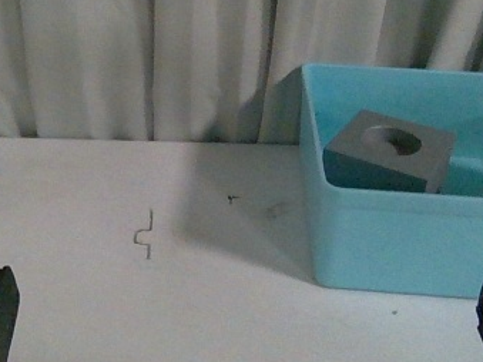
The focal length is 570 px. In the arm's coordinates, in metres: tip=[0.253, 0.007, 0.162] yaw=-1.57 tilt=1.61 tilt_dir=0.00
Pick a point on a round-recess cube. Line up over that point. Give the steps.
Round-recess cube: pixel (388, 151)
Spot straight below the gripper: below the picture
Offset right in the picture: about 0.174 m
Offset up in the picture: about 0.356 m
Picture right, in the arm's axes = (cos(yaw), sin(yaw)) = (cos(-1.57), sin(-1.57)) = (0.001, -1.000)
Picture up, in the arm's axes = (-sin(yaw), cos(yaw)) = (1.000, 0.001)
Move = offset right * picture right + offset up * picture up = 0.174 * (0.001, -1.000) + 0.356 * (1.000, 0.001) = (0.356, -0.174) m
New position = tip + move = (0.253, 0.007) + (0.356, -0.174) = (0.609, -0.167) m
Length of the move = sqrt(0.356^2 + (-0.174)^2) = 0.396 m
Lined up before moving (within 0.02 m)? 0.396 >= 0.02, so no
